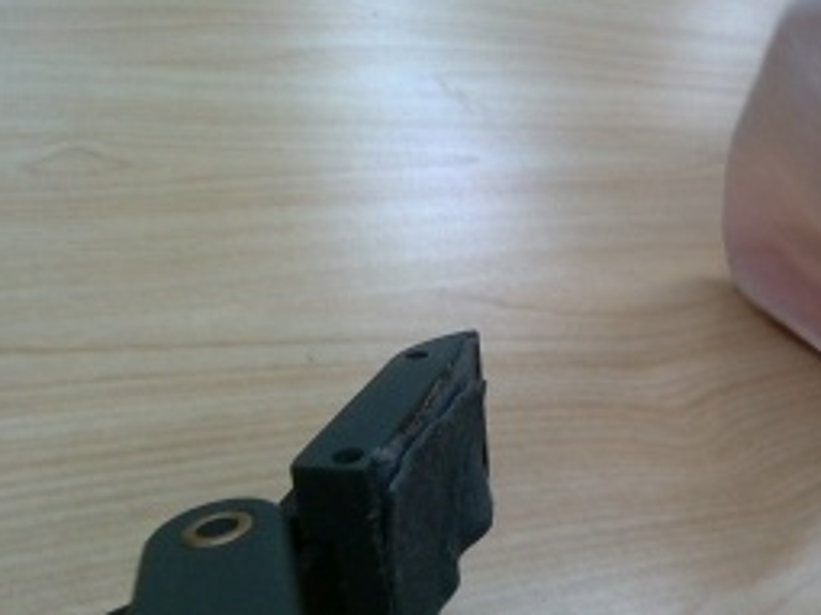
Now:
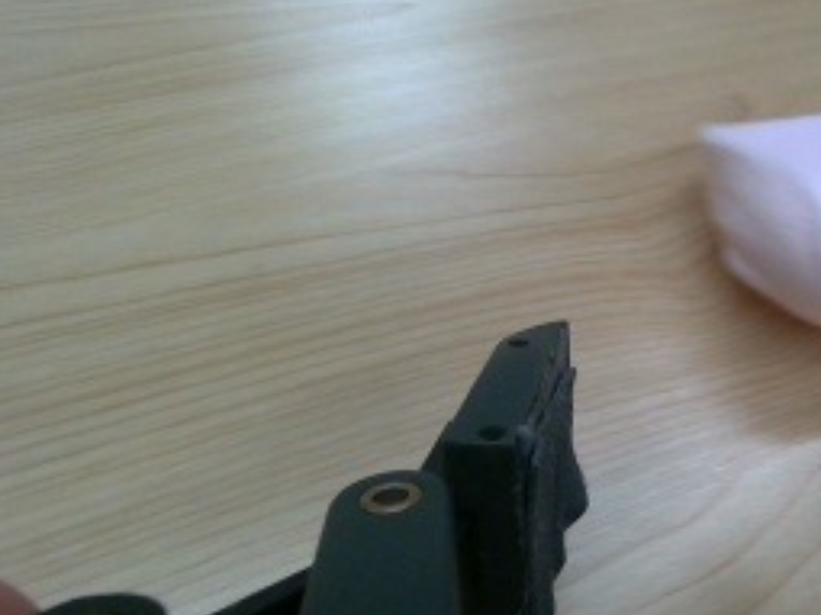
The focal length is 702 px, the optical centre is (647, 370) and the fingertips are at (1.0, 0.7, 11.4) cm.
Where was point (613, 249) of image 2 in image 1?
[619, 384]
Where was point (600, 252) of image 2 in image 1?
[608, 385]
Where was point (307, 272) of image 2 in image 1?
[353, 368]
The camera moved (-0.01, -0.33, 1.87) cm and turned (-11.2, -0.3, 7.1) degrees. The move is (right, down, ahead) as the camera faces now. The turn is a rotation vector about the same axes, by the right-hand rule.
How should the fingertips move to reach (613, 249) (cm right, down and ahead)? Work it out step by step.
Match in image 1: (619, 384)
Lens distortion: small
Corrected for the turn = (619, 384) rotated by (11.2, 0.3, -7.1) degrees = (616, 249)
Parallax in x = 616 - 613 = 3 px, too small to triangulate
Estimated depth ≈ 15.7 cm
Right of the camera = (x - centre x) × depth / focal length = (613 - 647) × 15.7 / 702 = -0.8 cm
Down from the camera = (y - centre y) × depth / focal length = (249 - 370) × 15.7 / 702 = -2.7 cm
From the fingertips = (right, down, depth) - fingertips = (-0.8, -2.7, 15.7) - (1.0, 0.7, 11.4) = (-1.8, -3.4, 4.3) cm
Would closing now pinch that exact spot? no
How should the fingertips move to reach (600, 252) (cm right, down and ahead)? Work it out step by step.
Match in image 1: (608, 385)
Lens distortion: small
Corrected for the turn = (608, 385) rotated by (11.2, 0.3, -7.1) degrees = (605, 251)
Parallax in x = 605 - 600 = 5 px, too small to triangulate
Estimated depth ≈ 15.6 cm
Right of the camera = (x - centre x) × depth / focal length = (600 - 647) × 15.6 / 702 = -1.0 cm
Down from the camera = (y - centre y) × depth / focal length = (252 - 370) × 15.6 / 702 = -2.6 cm
From the fingertips = (right, down, depth) - fingertips = (-1.0, -2.6, 15.6) - (1.0, 0.7, 11.4) = (-2.0, -3.3, 4.2) cm
Would closing now pinch that exact spot? no
